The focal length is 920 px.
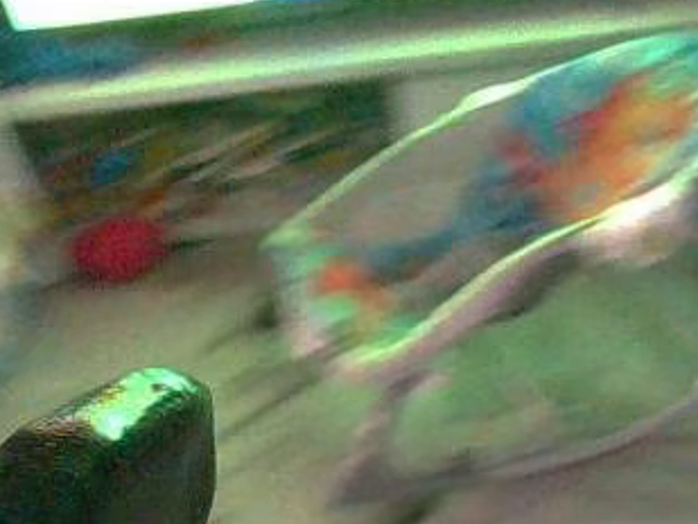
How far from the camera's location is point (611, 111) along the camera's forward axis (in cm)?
120.0

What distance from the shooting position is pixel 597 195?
1.15 metres

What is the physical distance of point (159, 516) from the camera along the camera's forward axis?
0.09 m

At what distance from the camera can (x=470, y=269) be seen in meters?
1.14

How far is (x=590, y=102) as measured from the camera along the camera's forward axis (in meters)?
1.22

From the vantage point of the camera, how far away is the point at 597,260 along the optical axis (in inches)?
37.51

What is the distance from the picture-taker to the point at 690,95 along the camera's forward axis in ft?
3.70

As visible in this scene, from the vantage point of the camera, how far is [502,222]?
1.19 metres

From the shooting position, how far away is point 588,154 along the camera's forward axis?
3.921 feet
